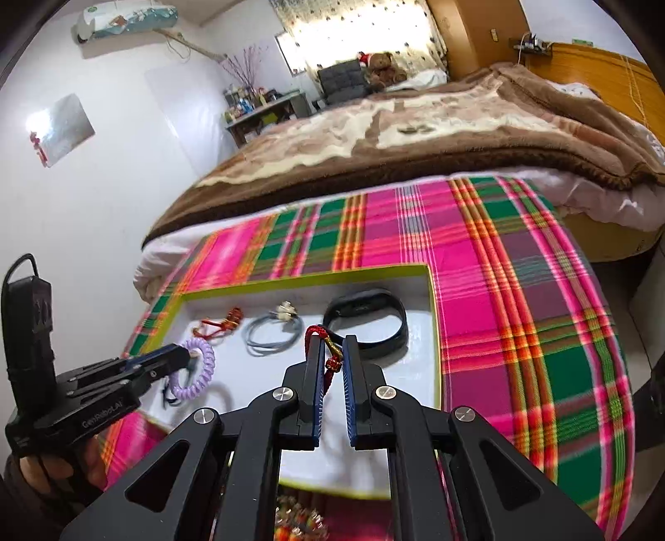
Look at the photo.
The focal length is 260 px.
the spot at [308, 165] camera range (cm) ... 68.3
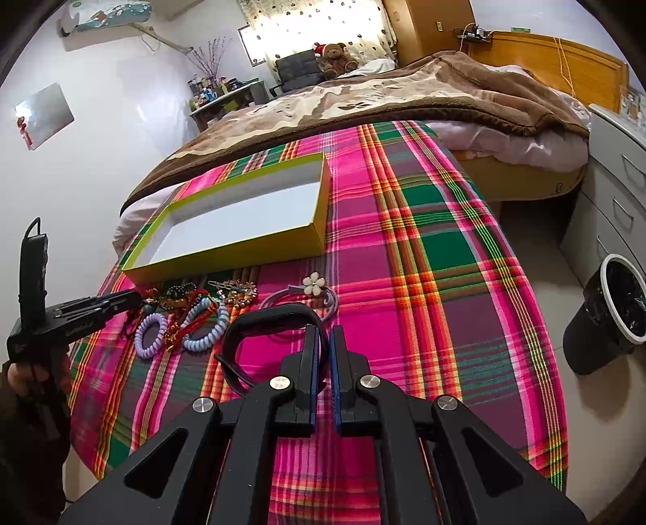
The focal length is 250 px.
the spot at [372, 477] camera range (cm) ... 9.3
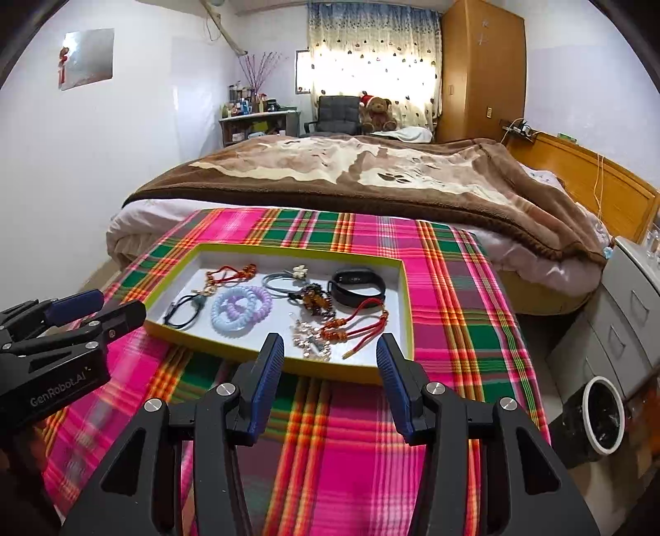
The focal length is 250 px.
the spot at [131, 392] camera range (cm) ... 17.3
